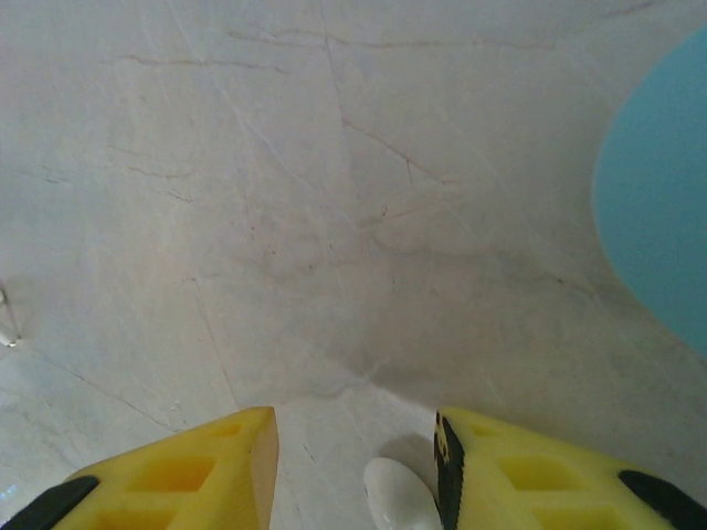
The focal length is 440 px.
**Question:** need distance the surface at (375,34) to the surface at (652,136)
(1) 54 millimetres
(2) 12 millimetres
(3) 25 millimetres
(4) 115 millimetres
**Answer:** 1

**Question:** In this picture, how far from the camera is the surface at (375,34)?
(1) 125 millimetres
(2) 87 millimetres
**Answer:** 2

**Question:** If you stretched a string from the surface at (94,126) straight to the surface at (702,273), how long would it be?
(1) 333 millimetres
(2) 164 millimetres
(3) 81 millimetres
**Answer:** 2

**Question:** Estimate how far from the lens the surface at (702,273) is.
(1) 67 millimetres
(2) 47 millimetres
**Answer:** 1

**Question:** Need depth of the surface at (38,391) from the camera.
(1) 372 millimetres
(2) 205 millimetres
**Answer:** 2

**Question:** what depth is the surface at (417,411) at
(1) 99 millimetres
(2) 195 millimetres
**Answer:** 1

**Question:** what's the real distance the surface at (101,180) to the surface at (38,391)
(1) 125 millimetres
(2) 237 millimetres
**Answer:** 1

**Question:** How much distance separates the camera from the surface at (652,136)?
(1) 42 millimetres
(2) 16 millimetres
(3) 26 millimetres
(4) 67 millimetres
**Answer:** 4

